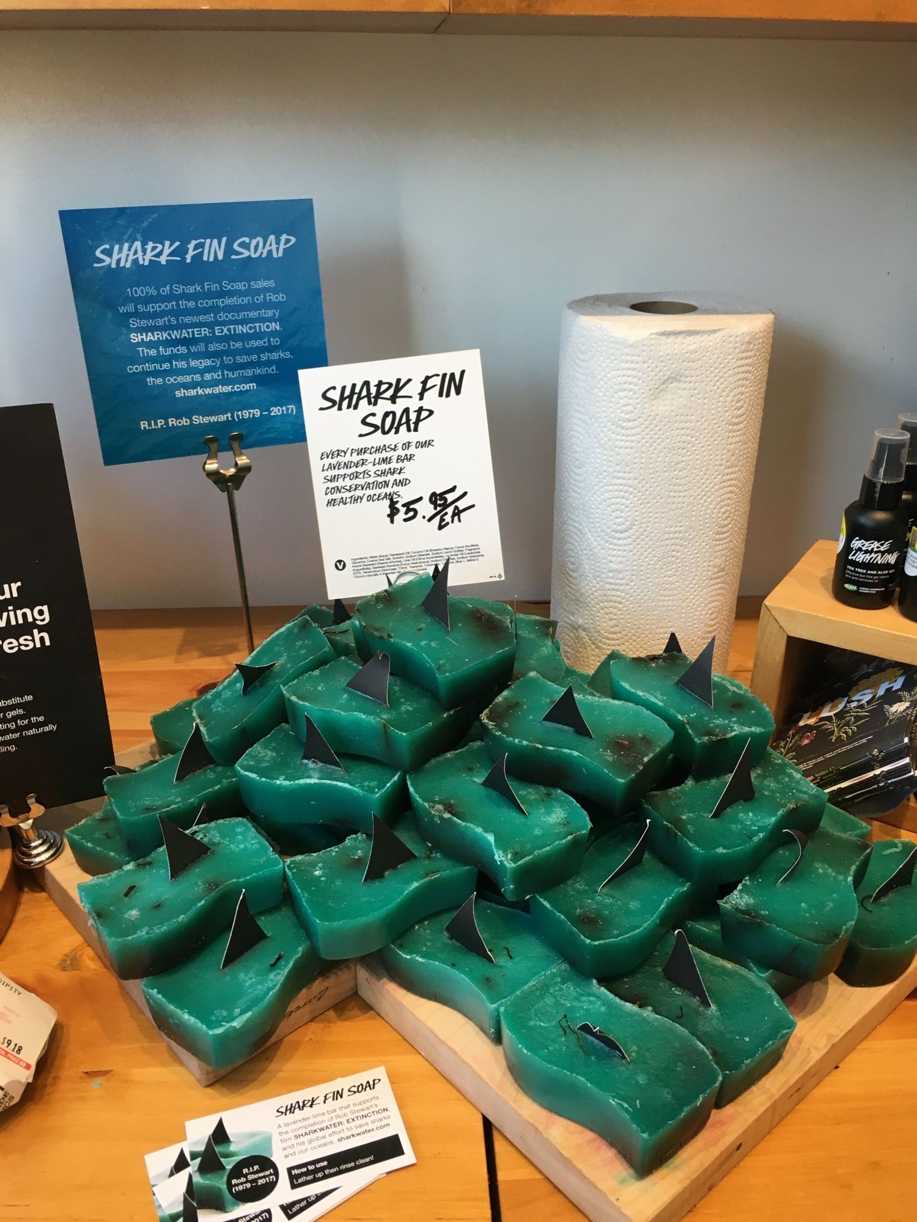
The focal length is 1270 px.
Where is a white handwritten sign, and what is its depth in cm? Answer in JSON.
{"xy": [402, 470], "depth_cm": 74.9}
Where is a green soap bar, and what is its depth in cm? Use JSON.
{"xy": [605, 1078], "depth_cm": 55.1}
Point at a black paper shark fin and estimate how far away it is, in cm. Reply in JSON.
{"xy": [241, 933], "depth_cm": 60.4}
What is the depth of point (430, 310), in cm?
89.0
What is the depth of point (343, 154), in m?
0.84
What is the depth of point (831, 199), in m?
0.86
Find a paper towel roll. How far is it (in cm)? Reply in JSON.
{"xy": [654, 468], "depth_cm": 74.3}
